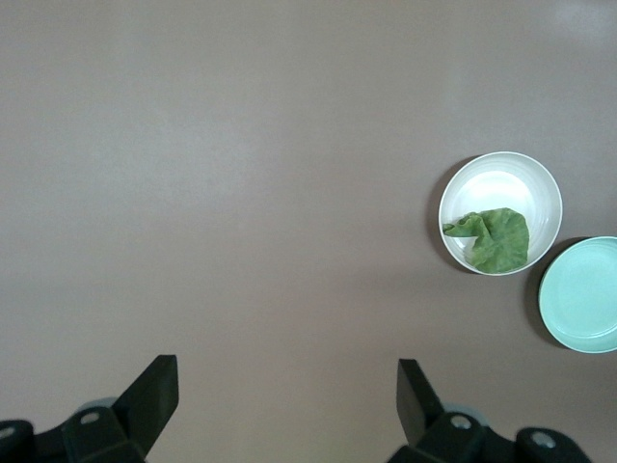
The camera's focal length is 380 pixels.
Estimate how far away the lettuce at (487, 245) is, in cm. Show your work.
Real span ≈ 10.2 cm
Endpoints: (483, 211), (492, 273)
Span in pixels = √((492 − 483)² + (273 − 211)²) = 63 px
Depth = focal length × real span / span in pixels = 380 × 10.2 / 63 = 61.5 cm
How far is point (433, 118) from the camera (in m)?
0.597
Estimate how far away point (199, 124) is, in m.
0.596
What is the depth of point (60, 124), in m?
0.594
